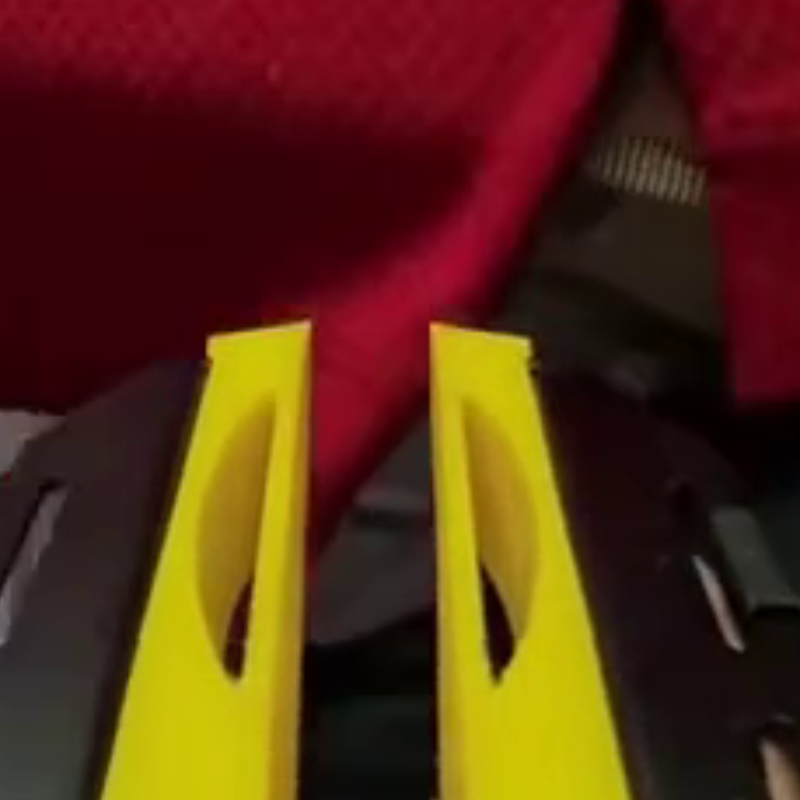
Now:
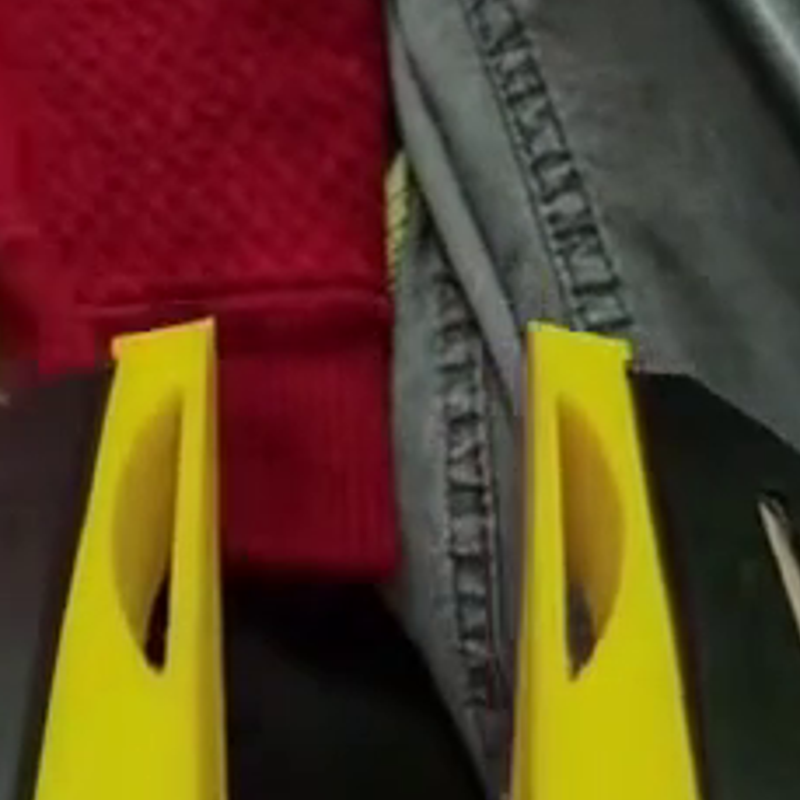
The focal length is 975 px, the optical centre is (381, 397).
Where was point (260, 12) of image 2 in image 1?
out of view
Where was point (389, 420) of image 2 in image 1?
out of view
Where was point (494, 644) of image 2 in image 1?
out of view
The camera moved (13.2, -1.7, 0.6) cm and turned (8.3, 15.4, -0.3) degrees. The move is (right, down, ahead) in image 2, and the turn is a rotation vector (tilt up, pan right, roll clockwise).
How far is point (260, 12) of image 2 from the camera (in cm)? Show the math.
In image 1: out of view, so can't triangulate
Depth by eye ~ 22.1 cm
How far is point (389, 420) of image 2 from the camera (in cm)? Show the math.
In image 1: out of view, so can't triangulate
Depth by eye ~ 21.3 cm
